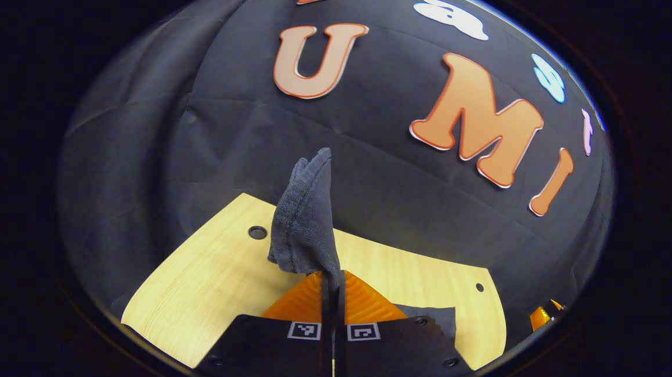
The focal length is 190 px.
Operator: Give me the direct distance from point <352, 203> to point <397, 167>. [inches] No need to be exact. Number only.
Robot: 7
Operator: Find the distance between point <408, 309> and the camera. [inches] No need to be exact. Number only.
Robot: 13
Operator: Between point <240, 245> and point <446, 131>, what's the distance? [inches] No need to be exact. Number only.
Robot: 24
Operator: Point <397, 167> and point <446, 131>: which one is nearer to the camera?
Robot: point <446, 131>
Operator: Which is farther away in this picture, point <370, 162> or point <352, 203>?
Robot: point <352, 203>
Operator: Point <240, 245> nearer to the lens than point <308, 305>? Write 1 for yes and 0 for no.
Robot: 0
Operator: Estimate how far point <370, 162> lies from point <408, 309> in the physical scene. [inches] No need to be exact. Number only.
Robot: 17
